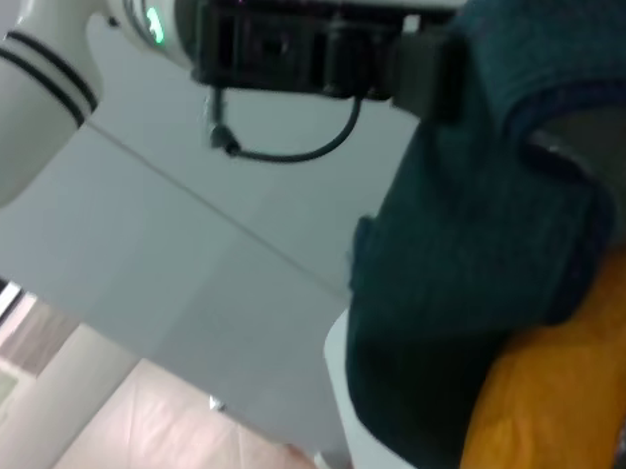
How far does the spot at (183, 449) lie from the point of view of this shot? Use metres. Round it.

About 2.66 metres.

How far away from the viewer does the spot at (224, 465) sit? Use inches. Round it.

About 94 inches.

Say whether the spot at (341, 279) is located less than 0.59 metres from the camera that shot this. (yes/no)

No.

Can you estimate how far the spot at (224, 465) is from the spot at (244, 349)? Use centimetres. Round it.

About 98 centimetres.

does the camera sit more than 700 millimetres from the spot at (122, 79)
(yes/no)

Yes.

